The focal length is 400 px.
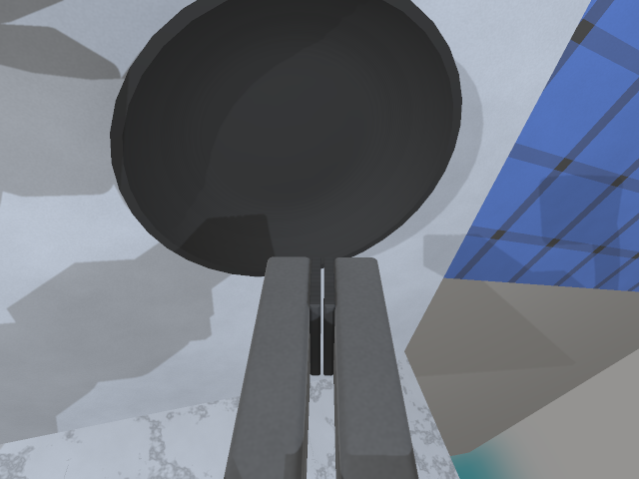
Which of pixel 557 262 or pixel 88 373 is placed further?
pixel 557 262

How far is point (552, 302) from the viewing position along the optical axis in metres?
2.483

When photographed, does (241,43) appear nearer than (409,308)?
Yes

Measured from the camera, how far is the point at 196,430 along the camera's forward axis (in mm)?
456

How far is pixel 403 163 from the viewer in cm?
15.3

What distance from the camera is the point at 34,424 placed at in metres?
0.245

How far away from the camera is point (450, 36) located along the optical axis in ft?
0.436

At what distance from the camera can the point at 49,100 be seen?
116 mm

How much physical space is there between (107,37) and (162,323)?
0.139m

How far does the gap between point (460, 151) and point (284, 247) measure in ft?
0.280

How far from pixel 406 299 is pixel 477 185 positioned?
90mm

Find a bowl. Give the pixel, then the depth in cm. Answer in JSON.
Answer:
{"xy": [285, 128], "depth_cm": 13.7}

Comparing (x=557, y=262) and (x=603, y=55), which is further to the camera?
(x=557, y=262)

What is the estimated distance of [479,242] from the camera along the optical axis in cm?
22.6

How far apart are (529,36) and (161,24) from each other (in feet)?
0.396

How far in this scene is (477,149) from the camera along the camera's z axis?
0.568ft

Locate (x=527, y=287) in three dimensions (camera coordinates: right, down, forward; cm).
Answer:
(115.9, 27.0, 224.5)

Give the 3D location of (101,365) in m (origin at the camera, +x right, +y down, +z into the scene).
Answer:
(-0.118, 0.068, 0.218)
